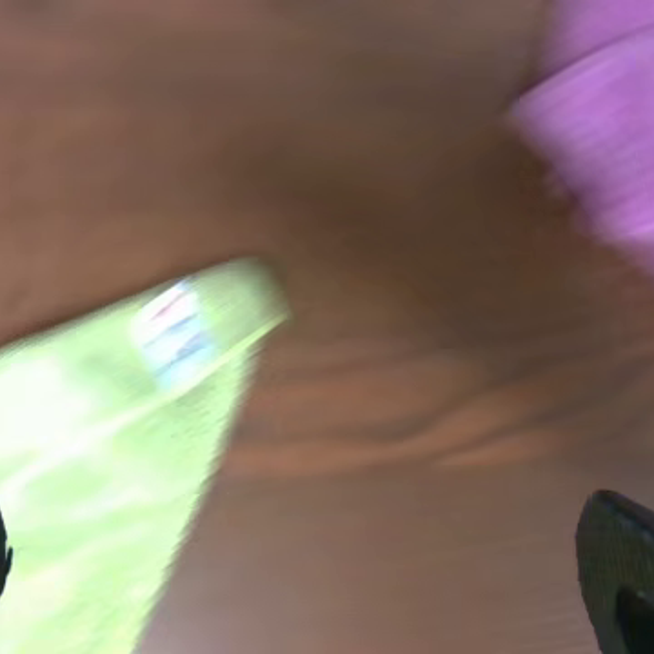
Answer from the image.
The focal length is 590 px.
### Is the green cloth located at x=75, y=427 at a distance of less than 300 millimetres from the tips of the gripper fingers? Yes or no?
Yes.

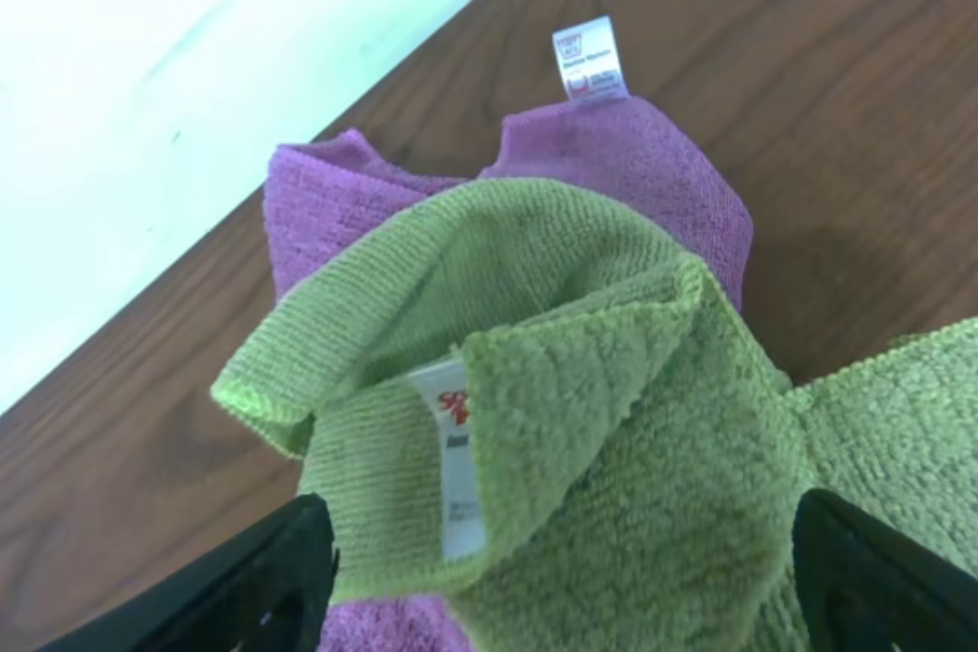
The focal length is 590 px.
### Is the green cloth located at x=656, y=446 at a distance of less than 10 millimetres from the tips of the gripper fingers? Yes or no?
No.

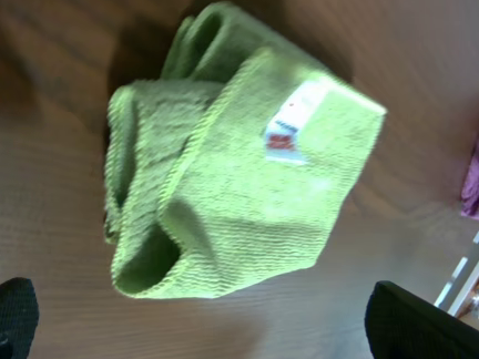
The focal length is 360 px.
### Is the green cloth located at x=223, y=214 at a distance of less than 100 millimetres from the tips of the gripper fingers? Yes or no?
Yes.

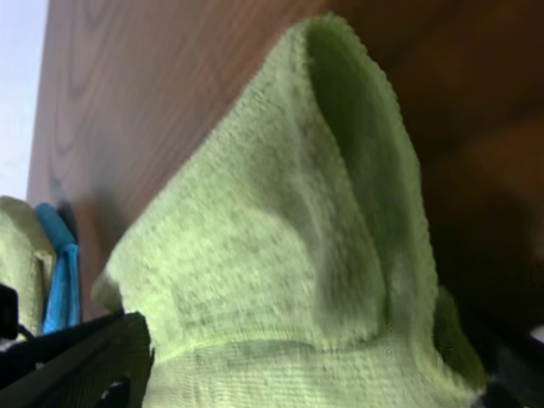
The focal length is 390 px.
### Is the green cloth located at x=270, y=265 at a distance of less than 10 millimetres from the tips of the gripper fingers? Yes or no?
No.

